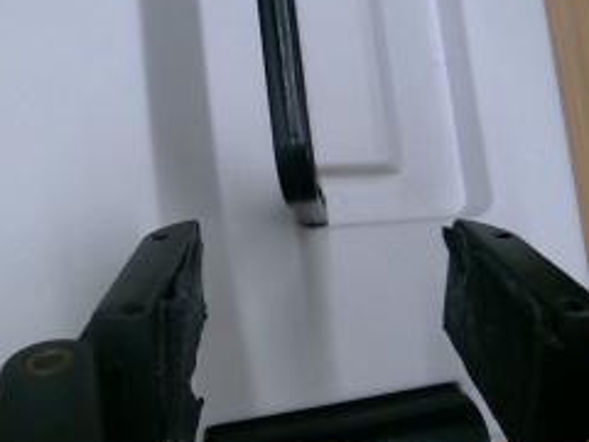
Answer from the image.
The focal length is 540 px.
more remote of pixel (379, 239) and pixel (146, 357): Pixel (379, 239).
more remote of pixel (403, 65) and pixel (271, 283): Pixel (403, 65).
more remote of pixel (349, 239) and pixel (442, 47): Pixel (442, 47).
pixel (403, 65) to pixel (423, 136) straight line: 0.022 m.
